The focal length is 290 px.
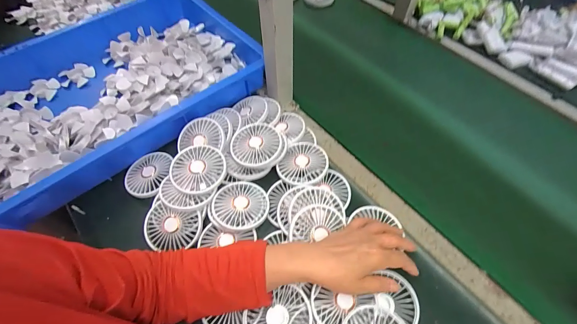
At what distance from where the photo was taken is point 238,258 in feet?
1.210

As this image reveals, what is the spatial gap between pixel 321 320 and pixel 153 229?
28.1 centimetres

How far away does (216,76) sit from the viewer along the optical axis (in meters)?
0.612

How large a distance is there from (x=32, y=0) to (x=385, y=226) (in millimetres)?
1048

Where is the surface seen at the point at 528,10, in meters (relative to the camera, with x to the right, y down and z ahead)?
(0.612, -0.387, 0.734)

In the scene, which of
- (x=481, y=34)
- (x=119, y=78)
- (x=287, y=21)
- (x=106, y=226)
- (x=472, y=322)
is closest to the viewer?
(x=472, y=322)

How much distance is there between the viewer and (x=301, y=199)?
0.437 m

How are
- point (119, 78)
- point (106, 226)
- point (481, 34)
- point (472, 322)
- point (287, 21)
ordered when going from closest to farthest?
point (472, 322), point (106, 226), point (287, 21), point (119, 78), point (481, 34)

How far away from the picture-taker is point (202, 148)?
487 mm

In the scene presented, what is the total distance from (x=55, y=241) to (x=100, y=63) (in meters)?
0.539

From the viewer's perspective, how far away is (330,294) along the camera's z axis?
38.8 cm

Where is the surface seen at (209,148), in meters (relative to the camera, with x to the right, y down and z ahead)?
(-0.133, -0.024, 0.485)

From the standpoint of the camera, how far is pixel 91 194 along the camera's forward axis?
49.3 centimetres

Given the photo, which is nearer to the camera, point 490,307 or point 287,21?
point 490,307

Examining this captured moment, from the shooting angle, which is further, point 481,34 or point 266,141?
point 481,34

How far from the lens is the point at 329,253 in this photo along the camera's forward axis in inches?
14.01

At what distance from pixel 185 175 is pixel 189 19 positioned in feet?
1.442

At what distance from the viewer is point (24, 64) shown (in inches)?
23.79

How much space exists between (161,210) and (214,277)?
0.161 metres

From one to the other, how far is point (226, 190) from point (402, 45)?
0.619 m

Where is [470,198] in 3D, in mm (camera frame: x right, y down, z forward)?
(320, 65, 507)

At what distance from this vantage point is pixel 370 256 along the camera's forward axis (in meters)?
0.351
